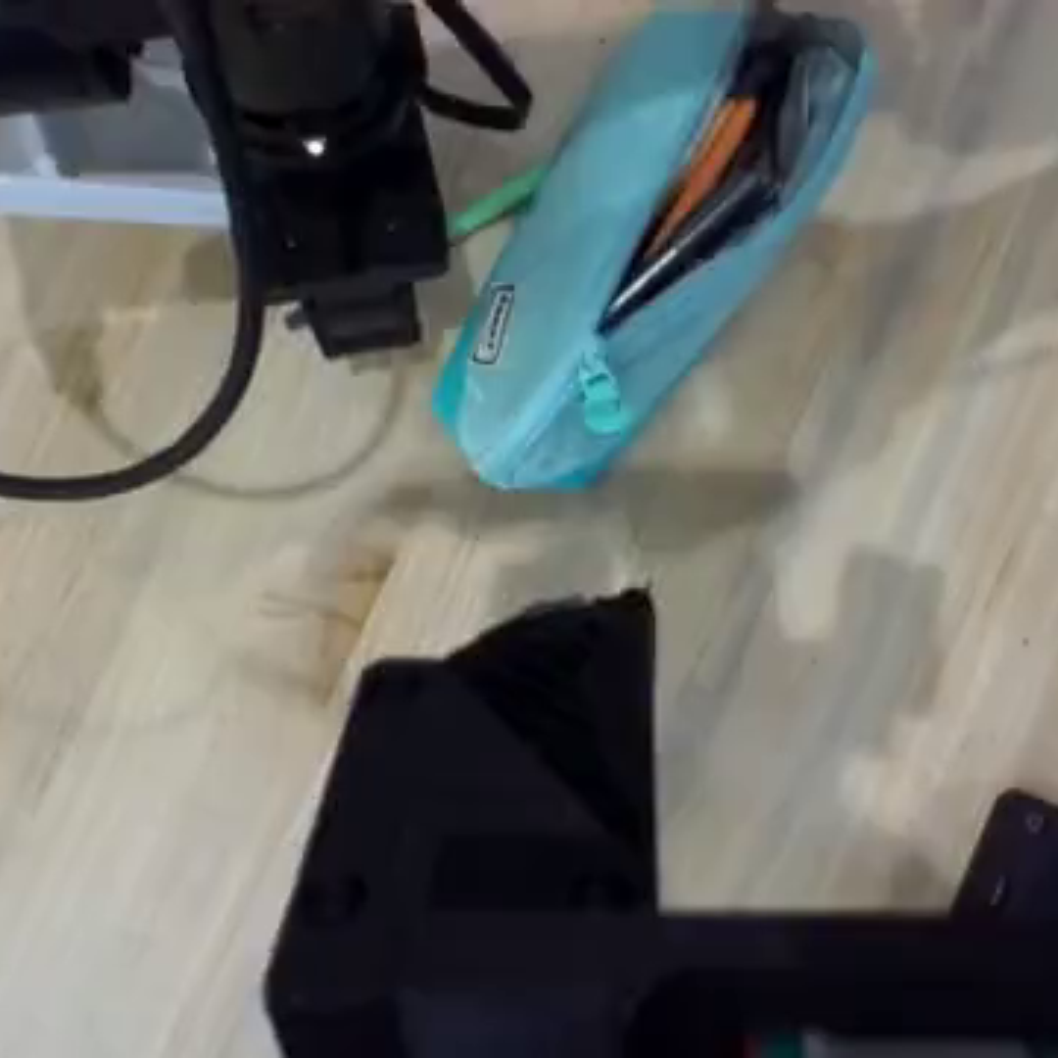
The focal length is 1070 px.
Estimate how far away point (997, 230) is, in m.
0.493
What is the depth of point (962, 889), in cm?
47.9
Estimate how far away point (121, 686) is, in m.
0.457
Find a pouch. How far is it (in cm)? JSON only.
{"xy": [559, 380], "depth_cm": 38.8}
